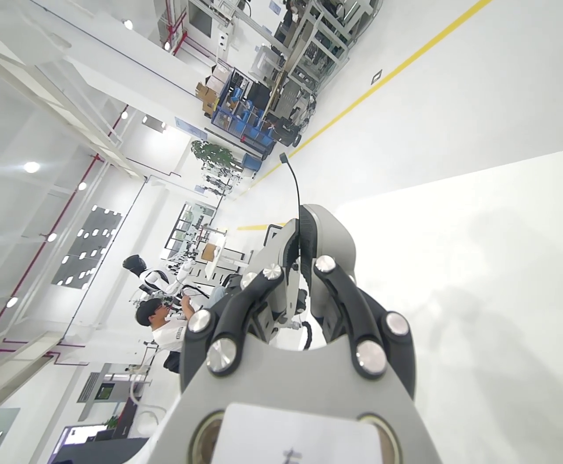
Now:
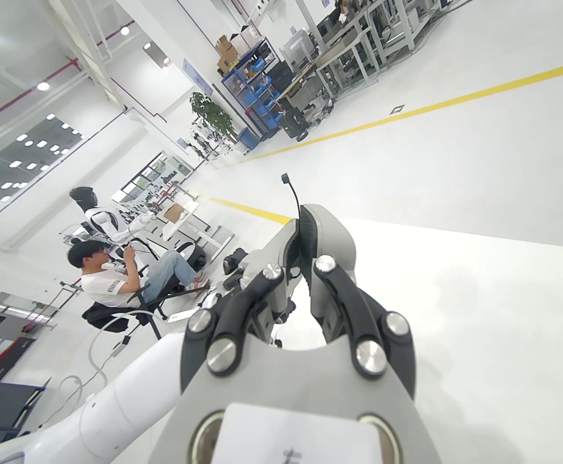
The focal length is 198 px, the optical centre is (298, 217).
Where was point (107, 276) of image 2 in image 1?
[171, 326]
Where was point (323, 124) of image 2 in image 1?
[312, 121]
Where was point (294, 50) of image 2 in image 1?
[262, 67]
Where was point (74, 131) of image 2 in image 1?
[114, 212]
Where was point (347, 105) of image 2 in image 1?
[328, 94]
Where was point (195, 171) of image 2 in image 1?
[217, 209]
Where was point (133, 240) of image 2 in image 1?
[183, 288]
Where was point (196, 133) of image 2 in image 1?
[207, 176]
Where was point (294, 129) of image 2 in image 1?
[287, 138]
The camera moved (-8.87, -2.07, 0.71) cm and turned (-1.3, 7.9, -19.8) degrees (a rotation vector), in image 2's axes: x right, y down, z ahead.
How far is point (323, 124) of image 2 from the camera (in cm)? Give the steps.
Match in image 1: (312, 121)
Lens distortion: small
Without the rotation = (312, 121) rotated by (1.3, -7.9, 19.8) degrees = (318, 122)
Parallax in x = 318 - 323 = -5 px, too small to triangulate
Depth by eye ≈ 335.1 cm
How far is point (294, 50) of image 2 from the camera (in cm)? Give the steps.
Match in image 1: (262, 67)
Lens distortion: small
Without the rotation = (262, 67) rotated by (1.3, -7.9, 19.8) degrees = (289, 49)
Parallax in x = 289 - 294 = -5 px, too small to triangulate
Depth by eye ≈ 346.9 cm
